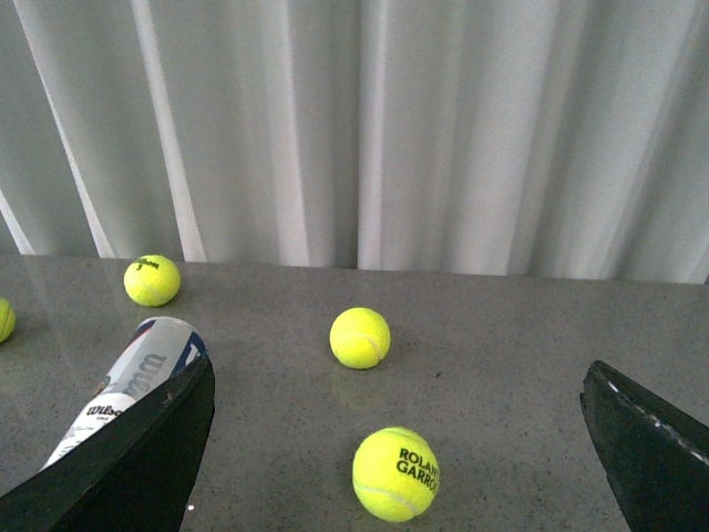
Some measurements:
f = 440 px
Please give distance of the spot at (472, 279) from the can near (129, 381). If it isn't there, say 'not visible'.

about 50.0 cm

